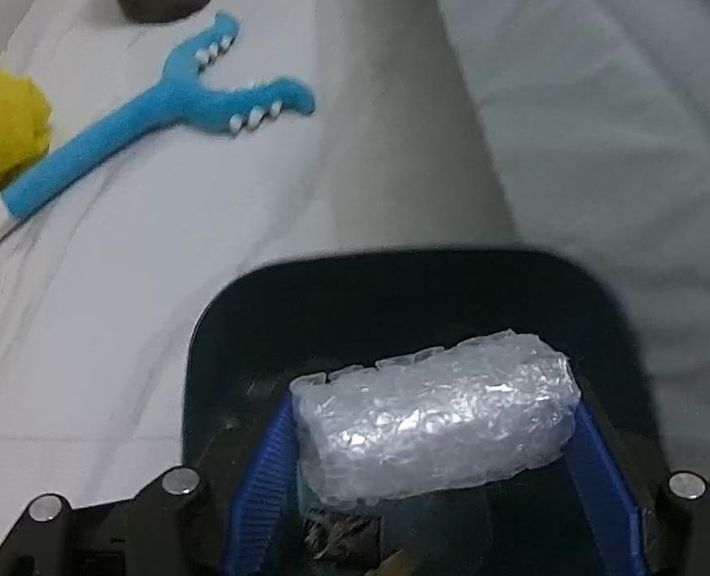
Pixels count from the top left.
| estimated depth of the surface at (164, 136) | 25.8 inches |
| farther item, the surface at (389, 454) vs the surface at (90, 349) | the surface at (90, 349) |
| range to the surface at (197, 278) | 22.1 inches |
